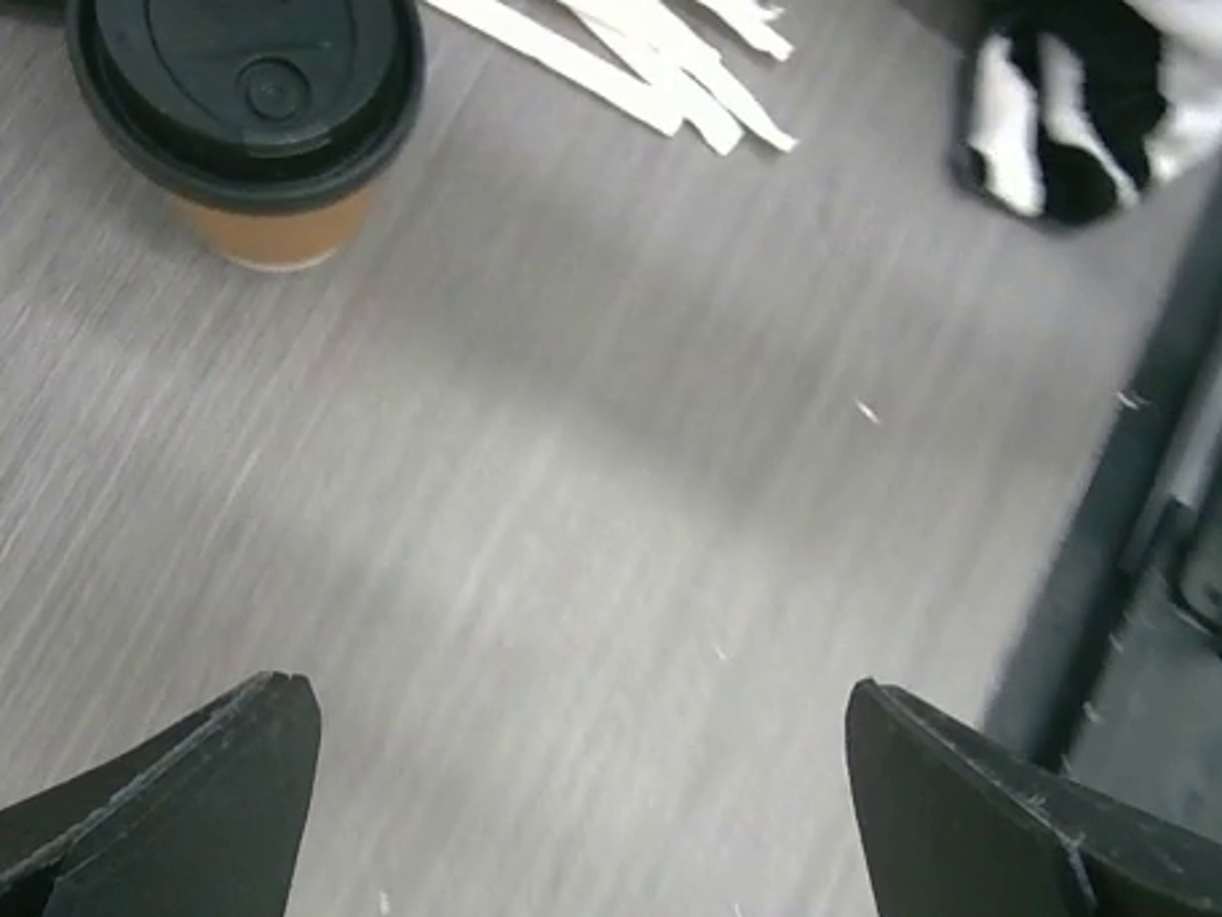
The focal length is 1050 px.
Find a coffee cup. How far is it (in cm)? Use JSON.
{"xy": [244, 52], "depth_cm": 25.7}
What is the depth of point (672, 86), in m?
0.39
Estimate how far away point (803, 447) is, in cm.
39.9
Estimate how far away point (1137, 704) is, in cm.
42.5
